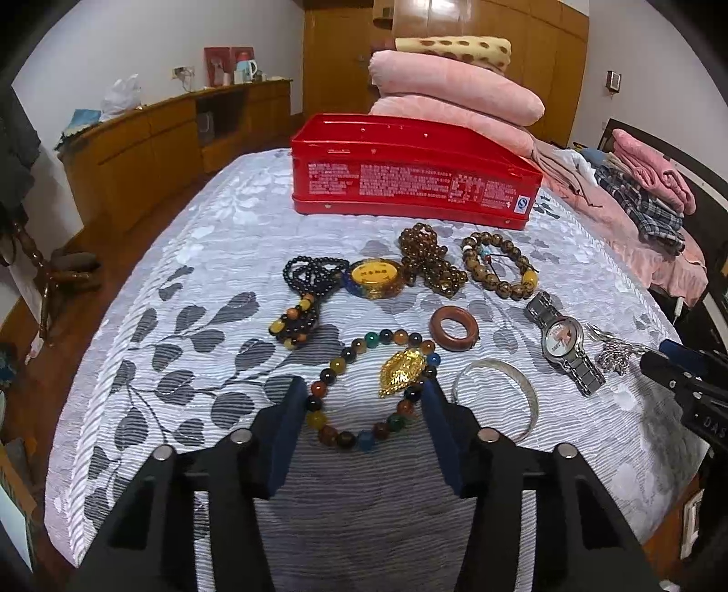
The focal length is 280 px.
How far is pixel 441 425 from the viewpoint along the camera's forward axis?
0.086 meters

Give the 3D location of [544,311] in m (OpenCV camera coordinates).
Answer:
(0.124, 0.001, 0.164)

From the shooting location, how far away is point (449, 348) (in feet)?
0.481

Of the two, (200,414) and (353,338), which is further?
(353,338)

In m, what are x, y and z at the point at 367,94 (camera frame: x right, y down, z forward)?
(0.040, -2.862, 2.899)

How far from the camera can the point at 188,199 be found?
1.330 meters

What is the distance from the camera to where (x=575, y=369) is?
134 mm

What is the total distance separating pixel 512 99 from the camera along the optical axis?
2.188ft

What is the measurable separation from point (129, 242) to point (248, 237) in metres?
1.407

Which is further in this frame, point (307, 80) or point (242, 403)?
point (307, 80)

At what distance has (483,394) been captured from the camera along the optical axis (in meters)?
0.130

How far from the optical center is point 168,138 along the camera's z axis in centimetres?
106.8

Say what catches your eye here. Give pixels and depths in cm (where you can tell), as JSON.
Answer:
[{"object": "pale grey bedspread", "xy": [219, 255], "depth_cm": 19.4}, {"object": "yellow round tin", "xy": [376, 278], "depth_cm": 17.3}, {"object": "black bead necklace", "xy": [303, 296]}, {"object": "open red tin box", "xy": [417, 176], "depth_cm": 22.0}, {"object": "wide silver bangle", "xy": [498, 399]}, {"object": "gold leaf-shaped charm", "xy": [403, 372], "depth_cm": 13.2}]

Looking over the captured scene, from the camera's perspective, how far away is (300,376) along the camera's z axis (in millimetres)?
123

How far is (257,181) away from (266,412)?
303mm

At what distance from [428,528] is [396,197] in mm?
241

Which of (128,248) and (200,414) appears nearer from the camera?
(200,414)

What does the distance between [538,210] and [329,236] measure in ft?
0.982
